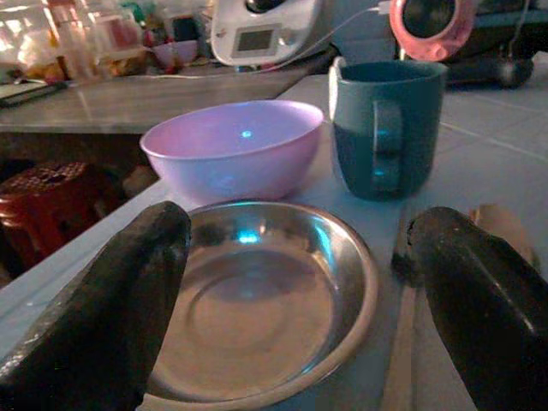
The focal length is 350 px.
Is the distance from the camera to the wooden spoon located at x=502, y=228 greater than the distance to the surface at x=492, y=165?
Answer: no
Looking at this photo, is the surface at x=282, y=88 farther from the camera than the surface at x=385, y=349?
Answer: yes
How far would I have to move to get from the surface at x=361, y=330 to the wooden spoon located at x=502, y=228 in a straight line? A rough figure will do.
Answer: roughly 12 centimeters
